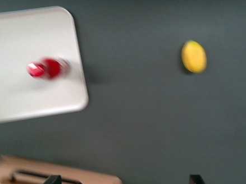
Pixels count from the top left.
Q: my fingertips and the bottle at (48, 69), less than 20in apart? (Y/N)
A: Y
